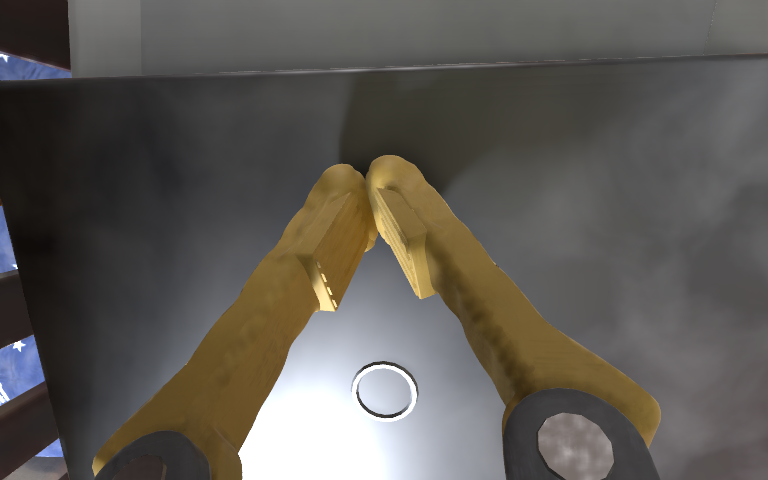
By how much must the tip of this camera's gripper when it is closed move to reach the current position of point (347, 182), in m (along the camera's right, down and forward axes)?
(-0.007, -0.002, -0.017)

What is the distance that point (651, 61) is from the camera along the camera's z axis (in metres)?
0.121

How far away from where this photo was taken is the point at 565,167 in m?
0.131

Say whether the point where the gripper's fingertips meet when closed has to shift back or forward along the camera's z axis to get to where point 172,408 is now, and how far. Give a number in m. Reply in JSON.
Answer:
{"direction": "back", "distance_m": 0.062}

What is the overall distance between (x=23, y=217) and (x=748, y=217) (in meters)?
0.259

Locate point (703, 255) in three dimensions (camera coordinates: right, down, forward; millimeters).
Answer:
(107, 5, 133)

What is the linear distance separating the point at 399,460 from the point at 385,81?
147 millimetres

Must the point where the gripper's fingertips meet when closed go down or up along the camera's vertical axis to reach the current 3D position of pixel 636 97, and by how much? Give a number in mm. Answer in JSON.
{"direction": "up", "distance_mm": 29}

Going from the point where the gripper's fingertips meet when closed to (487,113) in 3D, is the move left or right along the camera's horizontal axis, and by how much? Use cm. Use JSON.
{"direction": "right", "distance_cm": 3.7}

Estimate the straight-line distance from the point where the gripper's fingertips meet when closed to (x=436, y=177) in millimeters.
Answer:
23

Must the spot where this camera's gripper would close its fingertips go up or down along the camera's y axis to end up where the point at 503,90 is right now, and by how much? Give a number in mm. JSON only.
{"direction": "up", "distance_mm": 33}

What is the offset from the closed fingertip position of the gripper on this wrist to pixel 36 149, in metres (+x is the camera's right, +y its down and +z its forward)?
(-0.125, -0.019, 0.013)

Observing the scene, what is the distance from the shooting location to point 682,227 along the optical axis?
132mm

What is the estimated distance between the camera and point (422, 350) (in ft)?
0.497

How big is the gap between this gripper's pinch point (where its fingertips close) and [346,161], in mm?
15

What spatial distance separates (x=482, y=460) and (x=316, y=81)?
15.7cm

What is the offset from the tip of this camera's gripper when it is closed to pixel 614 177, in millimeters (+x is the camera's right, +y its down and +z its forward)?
(79, -5, -5)

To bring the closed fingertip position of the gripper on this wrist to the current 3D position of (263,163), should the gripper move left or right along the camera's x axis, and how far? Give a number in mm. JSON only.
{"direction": "left", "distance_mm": 39}

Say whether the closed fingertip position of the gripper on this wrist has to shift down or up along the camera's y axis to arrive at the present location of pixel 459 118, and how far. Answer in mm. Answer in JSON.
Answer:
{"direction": "up", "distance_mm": 25}

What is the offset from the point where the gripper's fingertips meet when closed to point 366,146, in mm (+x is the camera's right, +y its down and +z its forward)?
(-2, -17, 1)
